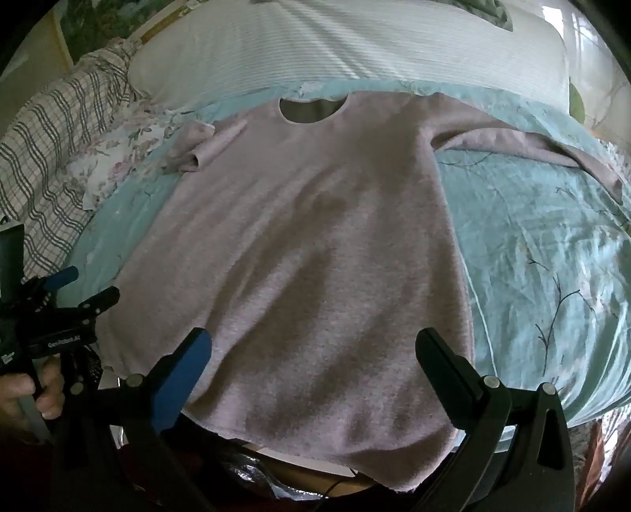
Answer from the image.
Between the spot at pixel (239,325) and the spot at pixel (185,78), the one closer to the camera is the spot at pixel (239,325).
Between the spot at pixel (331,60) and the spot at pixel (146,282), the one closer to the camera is the spot at pixel (146,282).
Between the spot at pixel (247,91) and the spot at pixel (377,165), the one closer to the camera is the spot at pixel (377,165).
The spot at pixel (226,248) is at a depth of 28.7 cm.
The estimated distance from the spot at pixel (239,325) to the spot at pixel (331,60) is 63.6 cm.
